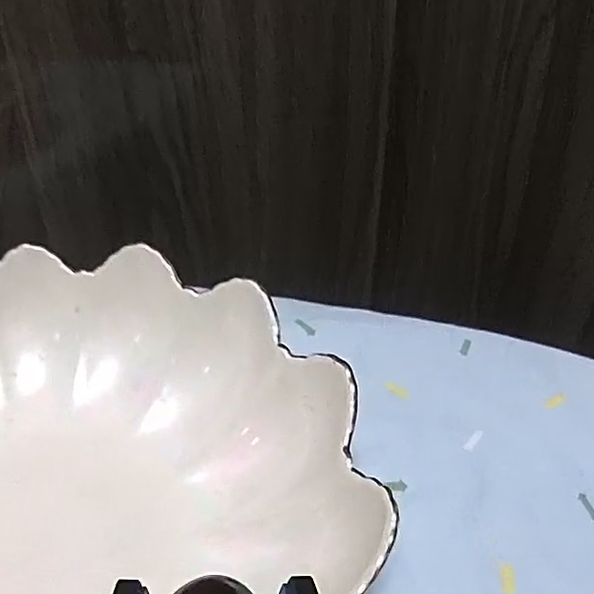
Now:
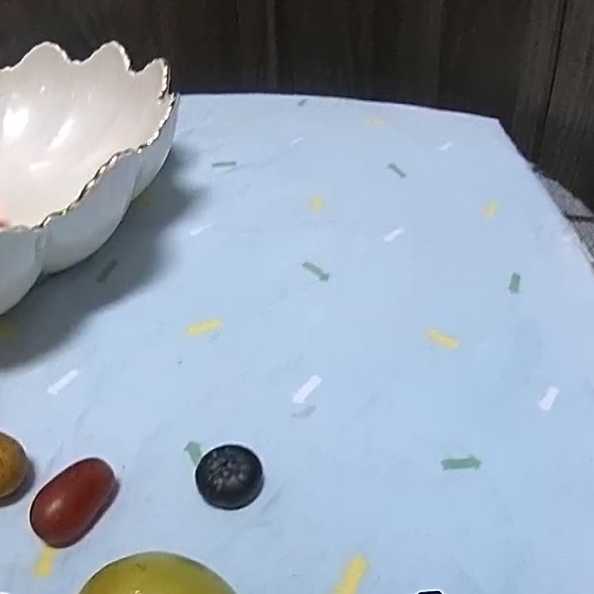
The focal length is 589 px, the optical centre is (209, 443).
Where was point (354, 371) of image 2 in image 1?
out of view
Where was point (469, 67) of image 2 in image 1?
out of view
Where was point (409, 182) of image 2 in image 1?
out of view
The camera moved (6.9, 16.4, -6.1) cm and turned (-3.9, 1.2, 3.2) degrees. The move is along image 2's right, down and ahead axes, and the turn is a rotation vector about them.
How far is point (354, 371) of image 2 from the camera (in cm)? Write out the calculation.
Same point in image 1: out of view, so can't triangulate
Estimated depth ≈ 21.8 cm
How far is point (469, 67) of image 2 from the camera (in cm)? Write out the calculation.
Same point in image 1: out of view, so can't triangulate
Estimated depth ≈ 36.5 cm
